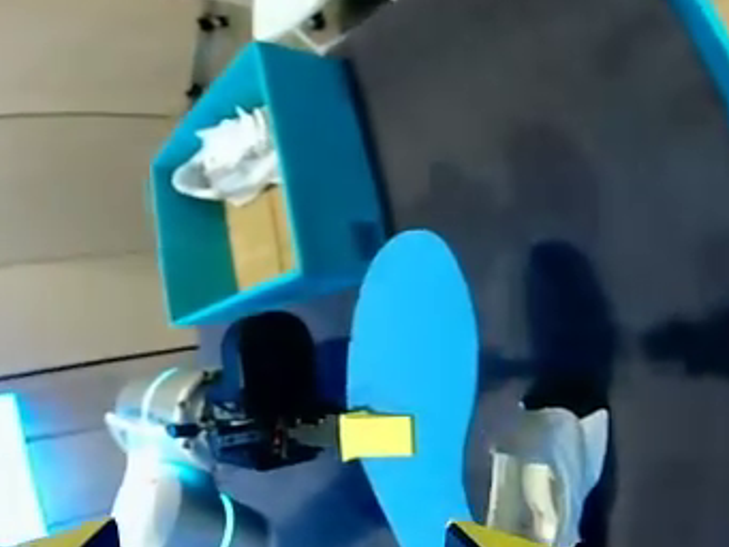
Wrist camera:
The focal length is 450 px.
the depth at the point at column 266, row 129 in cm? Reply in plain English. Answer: Looks like 57.0 cm.
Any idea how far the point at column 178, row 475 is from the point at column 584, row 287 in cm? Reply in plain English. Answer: The distance is about 42.2 cm.
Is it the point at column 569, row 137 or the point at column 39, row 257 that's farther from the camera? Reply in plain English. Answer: I'd go with the point at column 39, row 257.
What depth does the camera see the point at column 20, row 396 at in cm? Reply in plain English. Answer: Somewhere near 134.7 cm.
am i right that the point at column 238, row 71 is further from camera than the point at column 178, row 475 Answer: Yes
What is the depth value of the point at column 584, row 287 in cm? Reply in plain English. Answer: Its depth is about 37.9 cm.
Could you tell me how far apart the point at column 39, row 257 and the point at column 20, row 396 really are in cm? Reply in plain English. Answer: Close to 76.5 cm.
